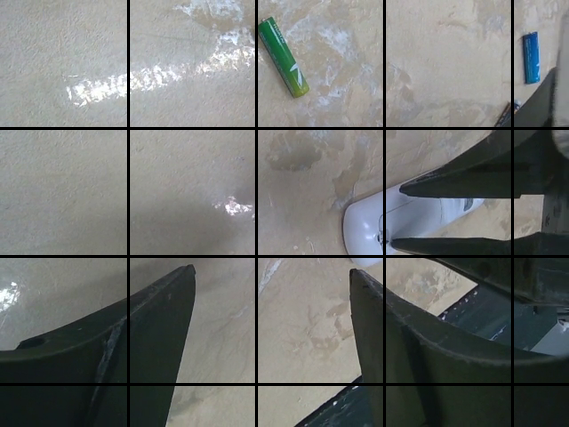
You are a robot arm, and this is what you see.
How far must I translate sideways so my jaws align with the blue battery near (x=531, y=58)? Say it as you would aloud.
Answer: Nine inches to the right.
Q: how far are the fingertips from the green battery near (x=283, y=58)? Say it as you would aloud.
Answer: Five inches.
